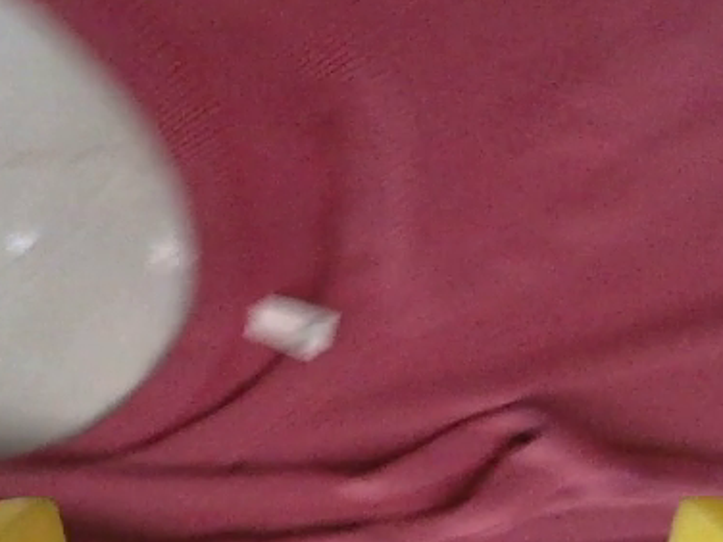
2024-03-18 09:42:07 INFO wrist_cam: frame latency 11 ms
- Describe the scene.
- A wrinkled, reddish-pink cloth fills most of the view. A glossy, rounded whitish object sits on it at the left, with a small white item near the middle. The image is slightly blurry, and yellow tips show in the bottom corners.
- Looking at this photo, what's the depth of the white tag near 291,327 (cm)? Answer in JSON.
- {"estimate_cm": 20.4}
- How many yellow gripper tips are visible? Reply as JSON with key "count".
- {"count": 2}
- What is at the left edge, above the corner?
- It is a smooth, shiny, pale object with a rounded edge, possibly a plate or dish.
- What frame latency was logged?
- 11 ms
